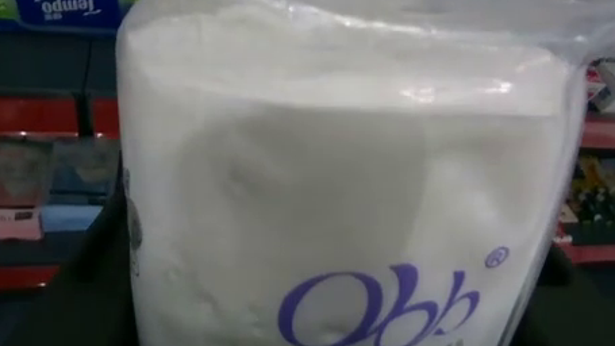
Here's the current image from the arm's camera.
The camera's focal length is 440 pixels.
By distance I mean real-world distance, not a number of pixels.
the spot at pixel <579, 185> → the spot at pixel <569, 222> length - 112 millimeters
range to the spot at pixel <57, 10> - 417 millimeters
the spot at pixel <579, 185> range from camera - 1070 millimeters
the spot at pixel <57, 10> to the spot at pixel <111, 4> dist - 54 millimeters
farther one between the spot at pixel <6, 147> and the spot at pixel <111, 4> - The spot at pixel <6, 147>
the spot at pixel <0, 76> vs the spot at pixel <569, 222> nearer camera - The spot at pixel <0, 76>
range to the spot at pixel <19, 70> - 411 millimeters
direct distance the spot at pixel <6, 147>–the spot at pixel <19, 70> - 419 millimeters
